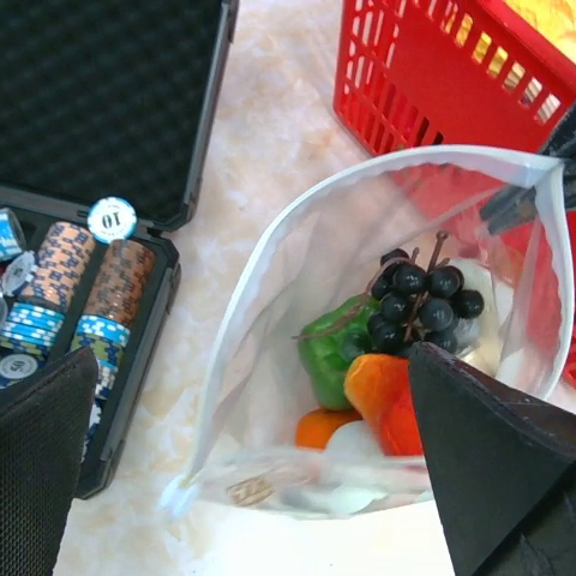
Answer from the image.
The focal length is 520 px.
What's the approach distance from the fingertips to the bag @ [379, 209], in centimeters? 10.5
Should you shift left or right to be lined up with the bag @ [379, 209]? right
